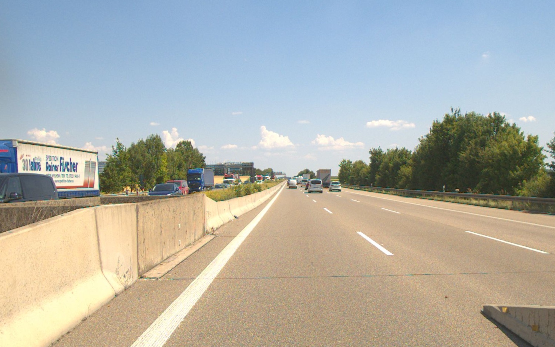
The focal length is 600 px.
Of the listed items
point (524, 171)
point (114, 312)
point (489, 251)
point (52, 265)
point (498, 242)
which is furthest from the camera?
point (524, 171)

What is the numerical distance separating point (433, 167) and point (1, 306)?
6584 centimetres

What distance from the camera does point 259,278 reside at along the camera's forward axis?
976 centimetres

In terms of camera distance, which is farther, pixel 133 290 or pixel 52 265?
pixel 133 290

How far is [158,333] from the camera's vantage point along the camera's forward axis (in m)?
6.13

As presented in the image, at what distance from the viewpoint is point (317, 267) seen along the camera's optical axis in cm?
1103

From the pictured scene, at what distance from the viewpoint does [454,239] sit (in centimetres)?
1653

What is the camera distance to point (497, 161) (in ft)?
158

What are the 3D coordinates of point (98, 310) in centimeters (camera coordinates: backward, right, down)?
(-708, -210, 154)

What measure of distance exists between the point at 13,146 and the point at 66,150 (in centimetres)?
705

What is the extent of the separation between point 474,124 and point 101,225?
5670cm

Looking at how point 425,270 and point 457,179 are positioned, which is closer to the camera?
point 425,270

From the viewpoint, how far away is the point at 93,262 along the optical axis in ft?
25.1

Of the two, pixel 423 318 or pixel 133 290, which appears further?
pixel 133 290

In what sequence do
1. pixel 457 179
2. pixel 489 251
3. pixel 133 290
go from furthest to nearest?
pixel 457 179, pixel 489 251, pixel 133 290

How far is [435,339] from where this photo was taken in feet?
19.7

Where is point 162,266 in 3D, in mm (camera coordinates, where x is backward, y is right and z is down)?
(-10827, -2072, 1598)

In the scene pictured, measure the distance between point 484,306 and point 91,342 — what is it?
4.77 m

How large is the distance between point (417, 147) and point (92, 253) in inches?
2920

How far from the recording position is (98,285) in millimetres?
7547

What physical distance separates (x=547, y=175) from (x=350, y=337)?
1500 inches

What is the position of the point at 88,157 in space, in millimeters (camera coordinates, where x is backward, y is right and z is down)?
(-43137, -13452, -1049)

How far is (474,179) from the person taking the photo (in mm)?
53942
